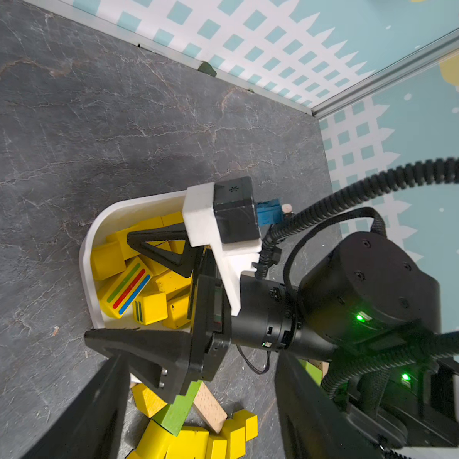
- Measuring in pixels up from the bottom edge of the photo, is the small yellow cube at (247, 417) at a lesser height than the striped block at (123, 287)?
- yes
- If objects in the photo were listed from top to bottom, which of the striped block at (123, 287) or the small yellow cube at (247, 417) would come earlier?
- the striped block
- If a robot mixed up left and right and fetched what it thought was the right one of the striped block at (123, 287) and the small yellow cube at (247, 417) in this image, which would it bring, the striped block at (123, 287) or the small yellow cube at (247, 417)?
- the striped block
